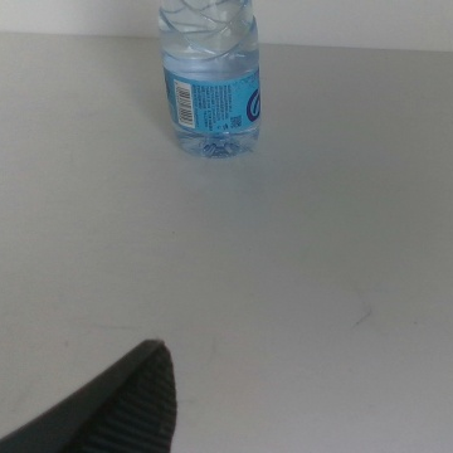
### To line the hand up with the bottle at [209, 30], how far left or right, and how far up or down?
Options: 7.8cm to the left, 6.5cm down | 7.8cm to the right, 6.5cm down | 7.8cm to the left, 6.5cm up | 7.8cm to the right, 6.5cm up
7.8cm to the left, 6.5cm up

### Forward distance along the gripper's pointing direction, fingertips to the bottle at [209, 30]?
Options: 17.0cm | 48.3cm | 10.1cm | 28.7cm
28.7cm

